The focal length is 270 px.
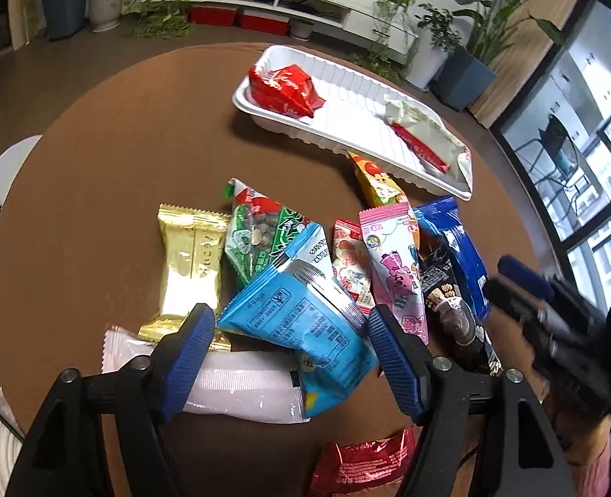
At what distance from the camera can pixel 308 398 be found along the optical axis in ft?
0.379

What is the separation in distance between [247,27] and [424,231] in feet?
6.710

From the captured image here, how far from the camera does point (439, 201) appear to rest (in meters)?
0.234

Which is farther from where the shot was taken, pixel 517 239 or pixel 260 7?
pixel 260 7

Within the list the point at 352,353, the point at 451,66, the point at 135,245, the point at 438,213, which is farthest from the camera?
the point at 451,66

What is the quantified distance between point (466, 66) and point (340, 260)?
241.8cm

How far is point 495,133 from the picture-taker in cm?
219.8

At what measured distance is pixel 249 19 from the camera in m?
1.364

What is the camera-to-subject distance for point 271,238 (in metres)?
0.168

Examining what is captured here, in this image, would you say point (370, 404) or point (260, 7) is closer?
point (370, 404)

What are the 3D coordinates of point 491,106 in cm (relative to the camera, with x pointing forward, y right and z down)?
(188.7, 184.1, -135.1)

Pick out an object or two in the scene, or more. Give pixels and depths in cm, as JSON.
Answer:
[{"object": "red packet", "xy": [284, 88], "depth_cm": 22.2}, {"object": "white tray", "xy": [391, 141], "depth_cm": 32.6}, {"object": "pink packet", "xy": [395, 260], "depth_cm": 17.6}, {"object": "dark blue packet", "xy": [457, 246], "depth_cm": 20.1}, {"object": "gold packet", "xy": [190, 264], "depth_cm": 14.5}, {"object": "light blue packet", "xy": [299, 321], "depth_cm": 11.0}]

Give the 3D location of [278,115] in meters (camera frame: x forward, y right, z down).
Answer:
(0.221, -0.024, -0.119)

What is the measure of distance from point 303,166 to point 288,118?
4.6cm

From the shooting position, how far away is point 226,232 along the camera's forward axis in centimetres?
16.2

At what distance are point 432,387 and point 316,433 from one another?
0.099m

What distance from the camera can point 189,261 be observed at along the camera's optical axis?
14.6 cm

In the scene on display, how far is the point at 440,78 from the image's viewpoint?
1.838 meters
